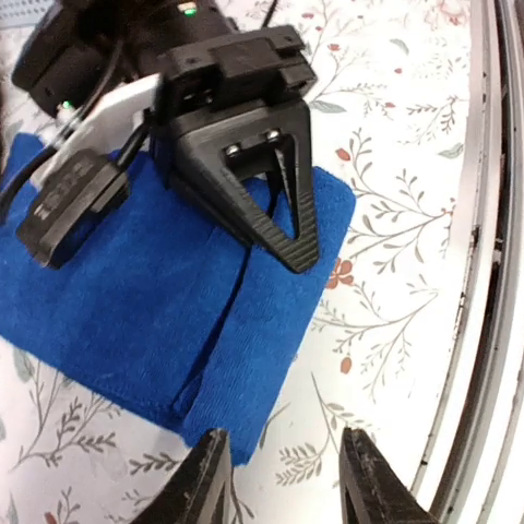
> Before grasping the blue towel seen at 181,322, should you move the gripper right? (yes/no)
No.
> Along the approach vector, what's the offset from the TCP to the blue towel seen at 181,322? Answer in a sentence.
Along where the gripper points, the separation between its tips and the blue towel seen at 181,322 is 3.3 inches.
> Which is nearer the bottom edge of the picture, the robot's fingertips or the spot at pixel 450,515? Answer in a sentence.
The spot at pixel 450,515 is nearer the bottom of the picture than the robot's fingertips.
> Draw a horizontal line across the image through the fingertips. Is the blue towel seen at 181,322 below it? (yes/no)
No.
